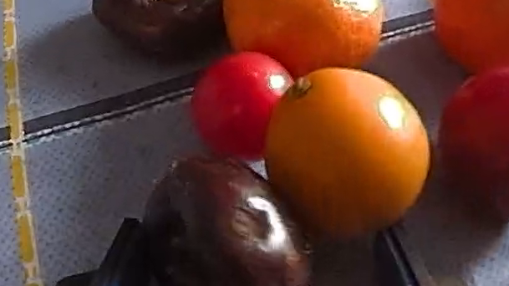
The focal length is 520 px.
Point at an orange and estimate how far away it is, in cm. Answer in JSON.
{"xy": [348, 147], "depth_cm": 9.9}
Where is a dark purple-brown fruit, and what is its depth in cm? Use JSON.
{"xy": [227, 253], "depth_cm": 9.0}
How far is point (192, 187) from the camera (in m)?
0.10
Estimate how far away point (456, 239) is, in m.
0.13
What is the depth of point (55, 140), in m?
0.15
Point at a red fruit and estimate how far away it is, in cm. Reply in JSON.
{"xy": [506, 129], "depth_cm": 11.8}
